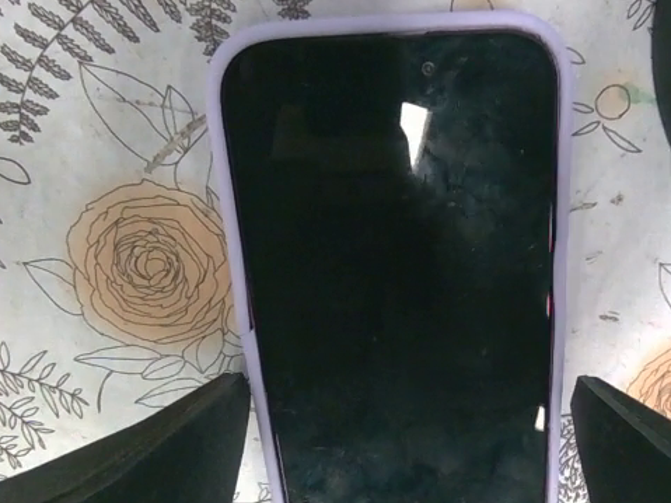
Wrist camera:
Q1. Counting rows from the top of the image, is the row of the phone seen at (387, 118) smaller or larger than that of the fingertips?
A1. Smaller.

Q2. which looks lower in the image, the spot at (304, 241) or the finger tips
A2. The finger tips.

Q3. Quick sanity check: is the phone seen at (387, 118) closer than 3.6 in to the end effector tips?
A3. Yes.

